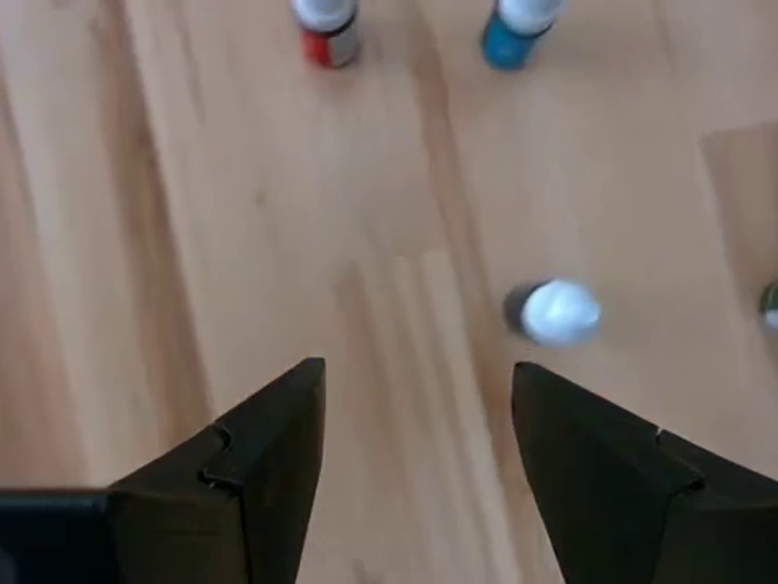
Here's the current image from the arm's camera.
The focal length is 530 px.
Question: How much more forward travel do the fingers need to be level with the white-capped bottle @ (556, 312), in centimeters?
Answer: about 2.8 centimeters

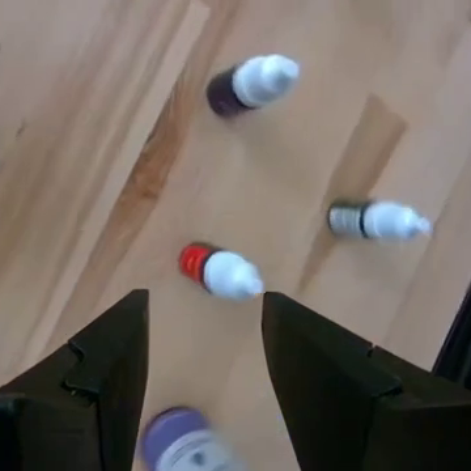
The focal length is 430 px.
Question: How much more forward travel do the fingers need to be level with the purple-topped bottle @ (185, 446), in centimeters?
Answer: about 4.0 centimeters

